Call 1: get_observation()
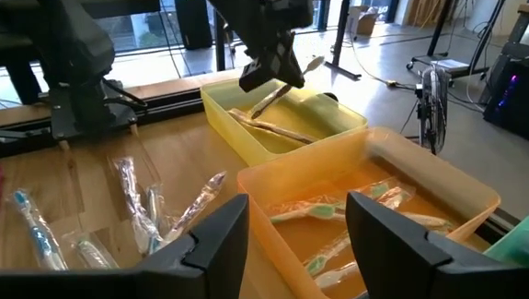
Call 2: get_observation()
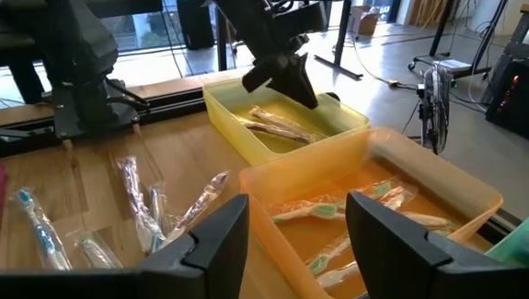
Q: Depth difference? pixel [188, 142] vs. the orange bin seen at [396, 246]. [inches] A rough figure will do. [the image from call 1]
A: 17 inches
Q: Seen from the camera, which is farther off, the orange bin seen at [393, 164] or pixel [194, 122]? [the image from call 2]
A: pixel [194, 122]
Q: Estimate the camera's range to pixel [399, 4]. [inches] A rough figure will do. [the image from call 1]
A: 194 inches
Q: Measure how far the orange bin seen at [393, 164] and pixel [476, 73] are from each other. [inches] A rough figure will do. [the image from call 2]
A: 134 inches
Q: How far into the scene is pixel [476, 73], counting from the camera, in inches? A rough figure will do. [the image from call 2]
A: 120 inches
